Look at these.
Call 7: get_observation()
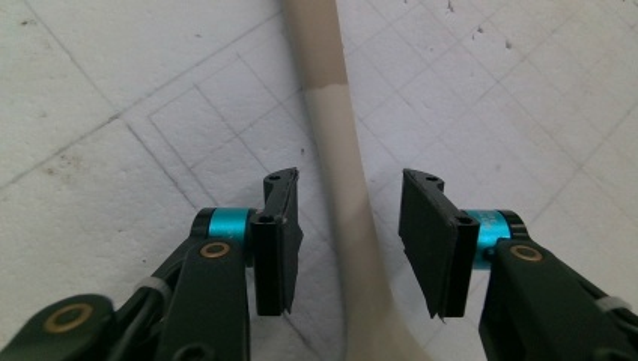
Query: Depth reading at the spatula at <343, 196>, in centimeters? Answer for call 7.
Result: approximately 10.5 centimeters
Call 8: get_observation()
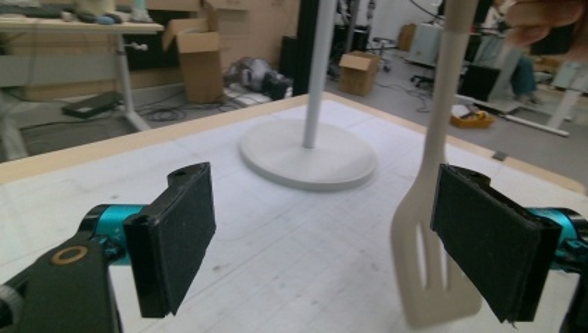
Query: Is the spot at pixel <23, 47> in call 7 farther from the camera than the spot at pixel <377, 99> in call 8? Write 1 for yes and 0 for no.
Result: 0
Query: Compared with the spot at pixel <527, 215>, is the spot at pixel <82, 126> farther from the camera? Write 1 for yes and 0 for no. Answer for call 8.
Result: 1
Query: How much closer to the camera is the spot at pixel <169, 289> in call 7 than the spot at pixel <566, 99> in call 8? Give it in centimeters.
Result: 293.5 centimeters
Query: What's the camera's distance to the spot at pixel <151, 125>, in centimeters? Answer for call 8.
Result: approximately 198.7 centimeters
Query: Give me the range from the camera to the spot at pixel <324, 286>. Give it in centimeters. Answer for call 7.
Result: approximately 10.6 centimeters
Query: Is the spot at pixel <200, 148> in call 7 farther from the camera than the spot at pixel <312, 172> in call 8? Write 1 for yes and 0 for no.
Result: 0
